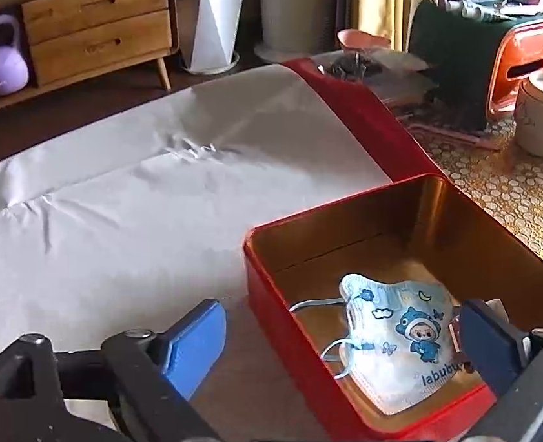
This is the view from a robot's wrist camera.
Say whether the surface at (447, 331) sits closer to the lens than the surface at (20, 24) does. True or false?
true

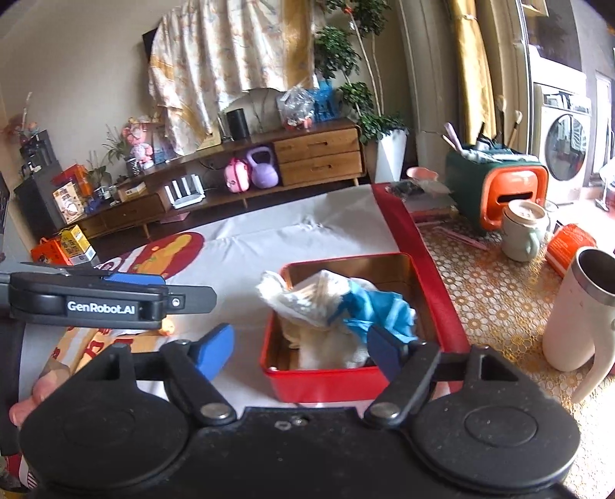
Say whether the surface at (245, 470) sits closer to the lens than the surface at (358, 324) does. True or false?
true

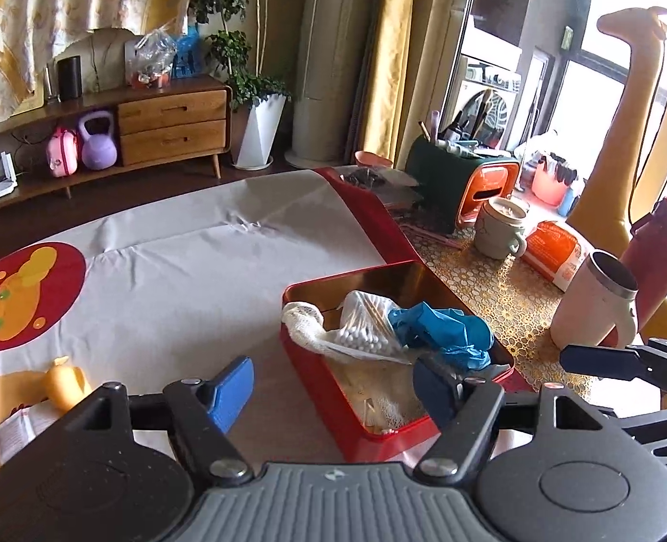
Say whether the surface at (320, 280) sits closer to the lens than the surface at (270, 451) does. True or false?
false

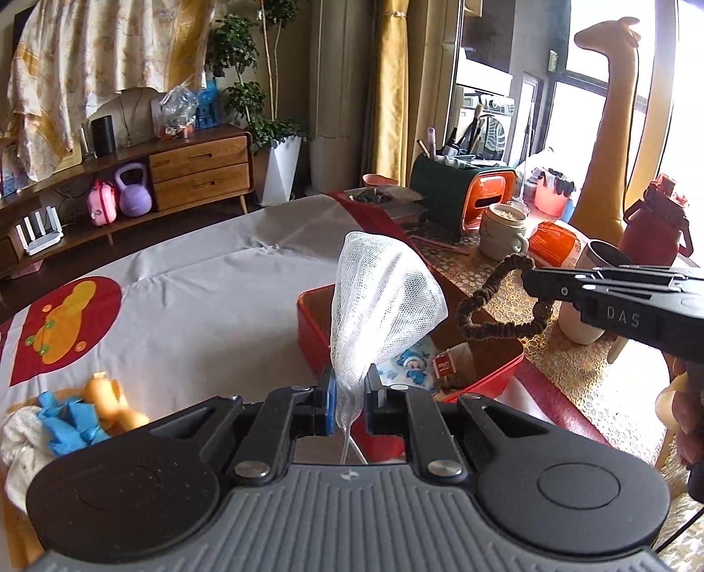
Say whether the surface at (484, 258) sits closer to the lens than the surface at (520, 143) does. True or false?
true

